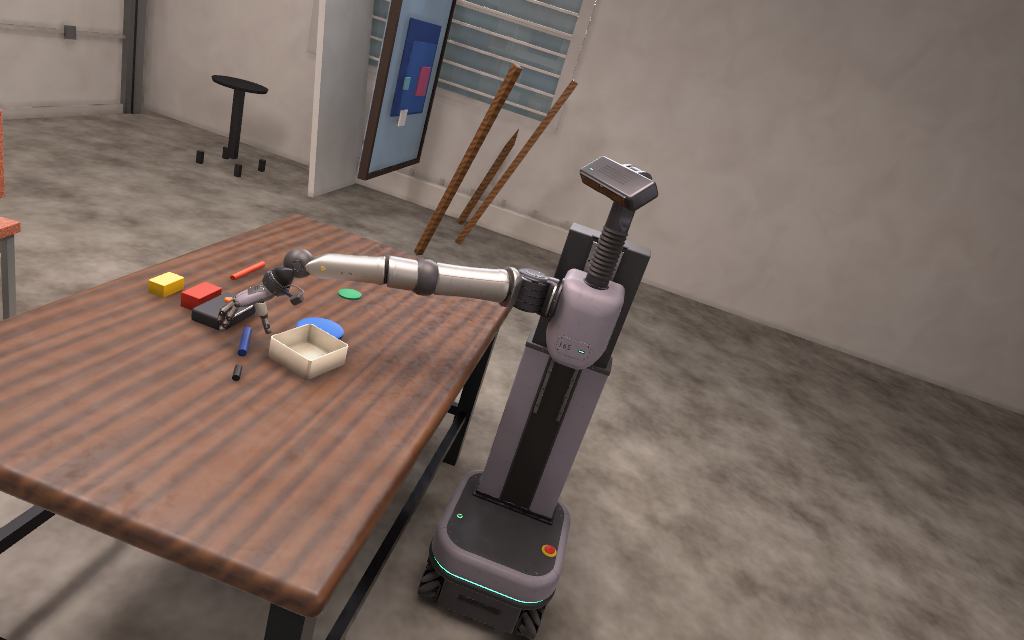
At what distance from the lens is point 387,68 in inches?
166.94

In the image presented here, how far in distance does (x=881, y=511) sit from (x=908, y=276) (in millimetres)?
2770

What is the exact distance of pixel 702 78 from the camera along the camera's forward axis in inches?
197.86

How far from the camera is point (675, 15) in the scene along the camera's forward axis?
4912mm

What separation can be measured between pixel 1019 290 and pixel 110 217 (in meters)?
6.63

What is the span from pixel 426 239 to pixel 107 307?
316.9 centimetres

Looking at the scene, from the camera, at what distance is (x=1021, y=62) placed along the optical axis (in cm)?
456.4

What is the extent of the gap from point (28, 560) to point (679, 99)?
4.97m

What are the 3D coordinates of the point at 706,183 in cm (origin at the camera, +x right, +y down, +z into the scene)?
(163.7, -114.9, 529.3)

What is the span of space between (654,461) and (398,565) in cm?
146.3

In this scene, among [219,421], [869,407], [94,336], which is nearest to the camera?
[219,421]

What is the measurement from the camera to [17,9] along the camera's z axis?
14.895 ft

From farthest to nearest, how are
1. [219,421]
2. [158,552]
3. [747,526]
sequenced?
[747,526]
[219,421]
[158,552]

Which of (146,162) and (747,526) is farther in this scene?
(146,162)

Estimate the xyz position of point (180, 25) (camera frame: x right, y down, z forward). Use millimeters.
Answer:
(-3033, -2695, 5753)

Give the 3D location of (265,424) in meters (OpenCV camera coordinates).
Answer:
(-0.493, 0.209, 1.257)

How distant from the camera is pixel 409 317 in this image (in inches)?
73.91

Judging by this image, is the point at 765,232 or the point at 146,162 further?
the point at 765,232

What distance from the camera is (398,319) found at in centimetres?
184.4

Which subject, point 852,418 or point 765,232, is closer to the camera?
point 852,418

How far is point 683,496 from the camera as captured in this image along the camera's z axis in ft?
9.34

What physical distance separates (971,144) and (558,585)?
483.0 cm

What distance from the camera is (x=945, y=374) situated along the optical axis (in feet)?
17.82
